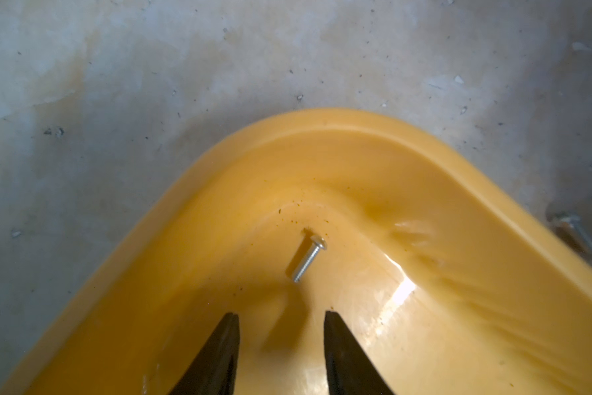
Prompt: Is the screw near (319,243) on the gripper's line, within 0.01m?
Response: Nope

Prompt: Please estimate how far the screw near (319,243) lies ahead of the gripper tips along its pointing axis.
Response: 2cm or so.

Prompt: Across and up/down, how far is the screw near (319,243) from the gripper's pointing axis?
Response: Move 1cm to the right and 2cm up.

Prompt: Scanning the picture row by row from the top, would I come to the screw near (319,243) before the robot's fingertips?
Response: Yep.

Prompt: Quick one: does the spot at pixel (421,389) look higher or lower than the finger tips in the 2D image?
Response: The spot at pixel (421,389) is lower in the 2D image.

